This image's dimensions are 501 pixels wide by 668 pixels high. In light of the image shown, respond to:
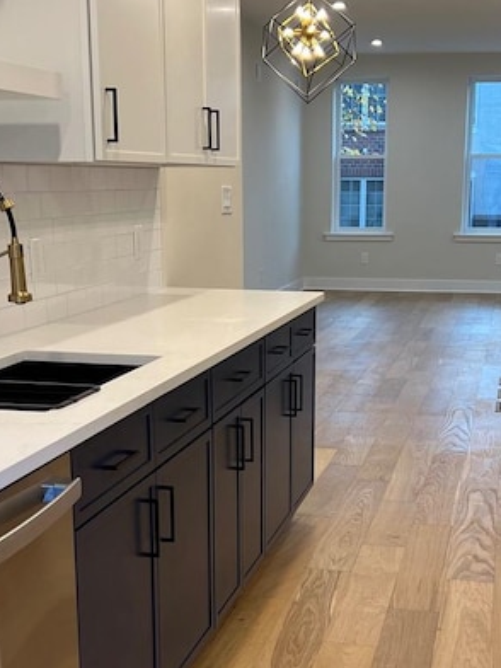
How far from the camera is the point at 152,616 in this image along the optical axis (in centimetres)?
235

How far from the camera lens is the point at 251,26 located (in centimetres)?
996

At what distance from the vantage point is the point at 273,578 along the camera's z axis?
3.58 m

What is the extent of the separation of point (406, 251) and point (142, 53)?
32.0 feet

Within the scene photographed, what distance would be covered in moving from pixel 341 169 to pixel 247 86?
3.05 metres

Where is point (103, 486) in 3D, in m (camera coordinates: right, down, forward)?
(-0.29, 0.30, 2.05)

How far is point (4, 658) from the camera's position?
164cm

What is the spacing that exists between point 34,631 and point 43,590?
7cm

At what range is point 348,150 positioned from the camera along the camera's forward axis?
1276 centimetres

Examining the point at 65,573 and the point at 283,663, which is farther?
the point at 283,663

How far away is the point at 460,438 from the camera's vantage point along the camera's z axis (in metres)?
5.54

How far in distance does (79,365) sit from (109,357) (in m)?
0.09

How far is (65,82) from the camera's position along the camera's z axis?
2785mm

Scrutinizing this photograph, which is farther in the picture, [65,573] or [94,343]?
[94,343]

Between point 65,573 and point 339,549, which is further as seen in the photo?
point 339,549

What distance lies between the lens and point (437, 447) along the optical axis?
5347 mm

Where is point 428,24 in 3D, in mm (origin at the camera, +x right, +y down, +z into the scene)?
(1627, -2794, 9920)

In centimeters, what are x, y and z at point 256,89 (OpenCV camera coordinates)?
(6, -229, 1028)

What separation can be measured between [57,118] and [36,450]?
1301 millimetres

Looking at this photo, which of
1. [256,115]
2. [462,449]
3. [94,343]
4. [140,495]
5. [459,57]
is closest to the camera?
[140,495]

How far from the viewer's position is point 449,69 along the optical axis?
12.2 metres

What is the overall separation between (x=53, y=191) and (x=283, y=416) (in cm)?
107

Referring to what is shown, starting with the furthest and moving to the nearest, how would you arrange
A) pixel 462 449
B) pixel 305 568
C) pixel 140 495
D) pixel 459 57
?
1. pixel 459 57
2. pixel 462 449
3. pixel 305 568
4. pixel 140 495
